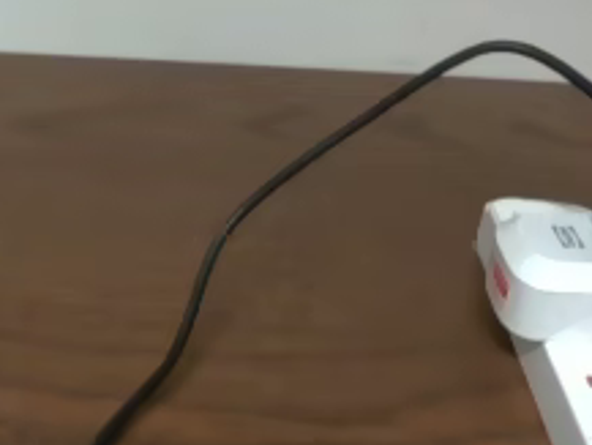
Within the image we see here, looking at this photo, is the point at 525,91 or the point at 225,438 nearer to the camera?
the point at 225,438

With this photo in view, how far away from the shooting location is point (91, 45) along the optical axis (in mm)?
606

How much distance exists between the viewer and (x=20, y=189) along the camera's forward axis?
0.455 metres

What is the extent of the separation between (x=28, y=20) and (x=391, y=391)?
387 millimetres

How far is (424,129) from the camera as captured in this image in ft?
1.809

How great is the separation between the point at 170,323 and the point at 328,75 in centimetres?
28.8

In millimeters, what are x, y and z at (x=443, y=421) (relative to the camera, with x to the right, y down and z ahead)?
(55, 75, 342)

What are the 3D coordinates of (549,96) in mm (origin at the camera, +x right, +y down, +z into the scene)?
(168, -84, 605)

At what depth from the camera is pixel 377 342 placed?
37.8 centimetres

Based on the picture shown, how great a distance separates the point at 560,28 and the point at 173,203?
319 mm

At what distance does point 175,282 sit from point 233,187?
9.1 cm

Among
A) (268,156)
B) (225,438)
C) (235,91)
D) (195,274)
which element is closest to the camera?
(225,438)

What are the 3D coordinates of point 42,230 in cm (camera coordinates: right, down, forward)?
(-12.5, 0.4, 42.5)

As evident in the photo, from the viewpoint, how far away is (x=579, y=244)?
13.87 inches

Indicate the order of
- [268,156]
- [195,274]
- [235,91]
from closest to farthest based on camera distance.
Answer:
[195,274] → [268,156] → [235,91]

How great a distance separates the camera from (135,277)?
0.399m

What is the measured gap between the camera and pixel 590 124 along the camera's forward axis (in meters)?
0.576

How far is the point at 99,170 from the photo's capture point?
1.570 ft

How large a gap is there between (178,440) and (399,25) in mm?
379

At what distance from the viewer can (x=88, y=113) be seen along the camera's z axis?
21.11 inches

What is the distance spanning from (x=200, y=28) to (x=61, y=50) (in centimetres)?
9.9

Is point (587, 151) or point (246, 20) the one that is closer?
point (587, 151)

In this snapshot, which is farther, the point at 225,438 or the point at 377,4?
the point at 377,4
